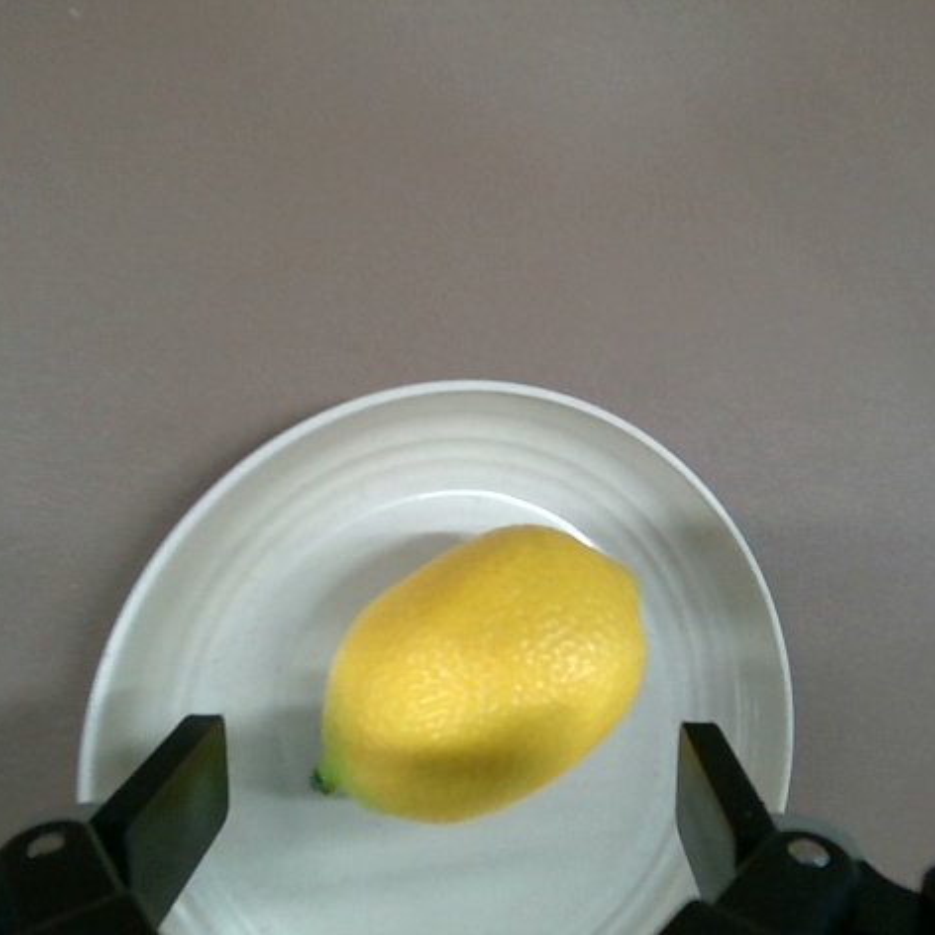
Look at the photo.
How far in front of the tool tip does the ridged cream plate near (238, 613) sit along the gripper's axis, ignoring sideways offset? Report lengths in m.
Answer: 0.037 m
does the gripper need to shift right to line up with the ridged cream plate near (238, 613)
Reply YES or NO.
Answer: NO
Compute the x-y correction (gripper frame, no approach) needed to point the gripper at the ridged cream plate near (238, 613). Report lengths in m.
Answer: 0.058 m left, 0.021 m up
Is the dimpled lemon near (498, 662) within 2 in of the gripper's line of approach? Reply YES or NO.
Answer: YES
